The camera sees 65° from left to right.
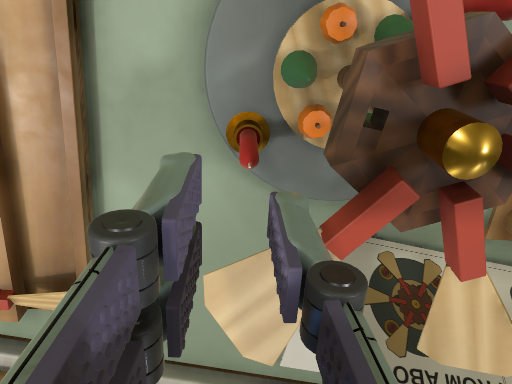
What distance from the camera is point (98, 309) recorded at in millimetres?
67

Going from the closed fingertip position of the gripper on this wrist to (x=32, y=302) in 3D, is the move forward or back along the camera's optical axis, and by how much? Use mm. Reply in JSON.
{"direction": "forward", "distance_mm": 263}

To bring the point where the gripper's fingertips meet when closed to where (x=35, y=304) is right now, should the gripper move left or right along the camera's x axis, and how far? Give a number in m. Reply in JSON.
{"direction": "left", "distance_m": 0.210}

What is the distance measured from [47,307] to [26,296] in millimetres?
28

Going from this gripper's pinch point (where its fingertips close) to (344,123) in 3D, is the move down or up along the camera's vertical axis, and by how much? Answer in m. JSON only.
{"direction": "up", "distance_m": 0.043}

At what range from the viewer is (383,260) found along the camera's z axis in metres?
0.401

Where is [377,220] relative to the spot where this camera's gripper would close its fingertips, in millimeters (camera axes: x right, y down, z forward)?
(58, -3, 37)

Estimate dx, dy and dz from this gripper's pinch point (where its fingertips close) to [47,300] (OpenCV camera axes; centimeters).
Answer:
(-19.3, 8.9, 25.8)

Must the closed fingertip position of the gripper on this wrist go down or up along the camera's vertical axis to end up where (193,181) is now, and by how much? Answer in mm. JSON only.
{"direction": "up", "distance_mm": 18}

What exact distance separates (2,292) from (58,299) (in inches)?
2.31

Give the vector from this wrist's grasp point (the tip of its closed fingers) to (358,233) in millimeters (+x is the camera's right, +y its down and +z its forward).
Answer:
(50, 3, 40)

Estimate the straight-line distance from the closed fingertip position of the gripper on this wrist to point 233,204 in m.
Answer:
0.269

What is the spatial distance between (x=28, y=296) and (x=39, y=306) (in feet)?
0.081

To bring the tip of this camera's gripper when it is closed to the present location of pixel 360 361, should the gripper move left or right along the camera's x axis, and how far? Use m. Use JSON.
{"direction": "right", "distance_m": 0.027}

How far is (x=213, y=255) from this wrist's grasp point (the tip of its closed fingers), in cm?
29.8

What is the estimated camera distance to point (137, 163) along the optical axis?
0.380 m

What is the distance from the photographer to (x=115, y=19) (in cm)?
33.0

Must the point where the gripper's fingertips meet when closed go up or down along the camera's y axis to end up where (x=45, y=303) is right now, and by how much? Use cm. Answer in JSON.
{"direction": "down", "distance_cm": 9.4}

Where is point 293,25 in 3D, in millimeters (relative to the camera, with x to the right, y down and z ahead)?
(28, -124, 301)

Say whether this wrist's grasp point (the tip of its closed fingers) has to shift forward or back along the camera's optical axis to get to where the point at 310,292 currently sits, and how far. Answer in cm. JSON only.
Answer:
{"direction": "back", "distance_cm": 3.5}
